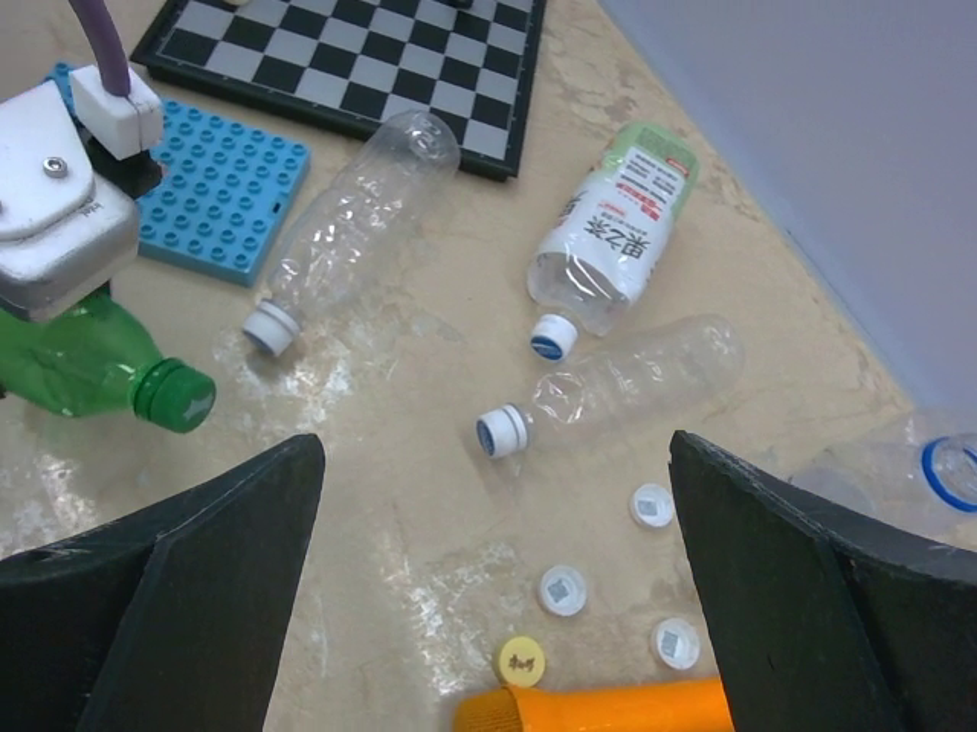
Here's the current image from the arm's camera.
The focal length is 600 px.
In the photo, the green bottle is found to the left of the gripper.
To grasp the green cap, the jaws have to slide left.
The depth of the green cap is 26.2 centimetres.
